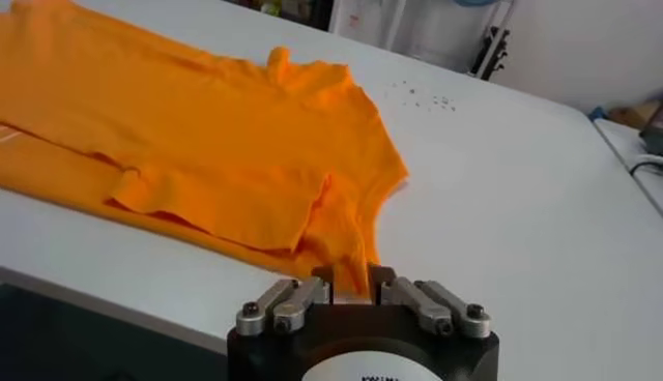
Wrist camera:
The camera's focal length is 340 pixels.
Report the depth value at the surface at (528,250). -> It's 341 mm away.
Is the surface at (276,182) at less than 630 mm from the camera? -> Yes
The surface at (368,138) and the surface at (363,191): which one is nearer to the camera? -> The surface at (363,191) is closest.
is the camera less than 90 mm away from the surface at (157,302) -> No
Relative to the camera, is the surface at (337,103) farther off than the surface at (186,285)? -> Yes
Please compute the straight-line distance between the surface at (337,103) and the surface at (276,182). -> roughly 186 mm
